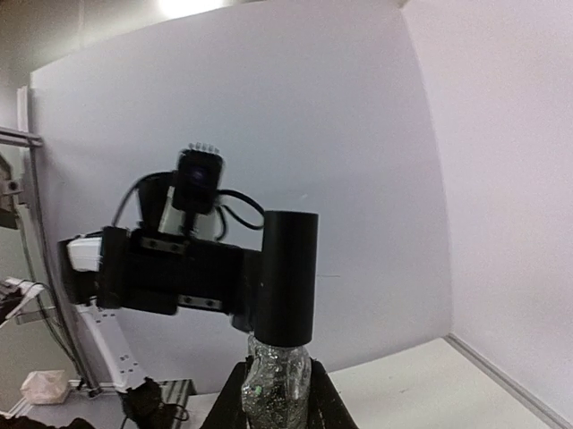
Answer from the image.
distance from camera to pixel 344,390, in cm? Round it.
62 centimeters.

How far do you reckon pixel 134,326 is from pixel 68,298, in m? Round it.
0.28 meters.

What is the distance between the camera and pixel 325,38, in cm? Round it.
67 centimeters.

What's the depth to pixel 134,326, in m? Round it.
0.69 meters.

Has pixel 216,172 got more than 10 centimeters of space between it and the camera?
Yes.

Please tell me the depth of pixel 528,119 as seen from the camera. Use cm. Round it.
38 centimeters.

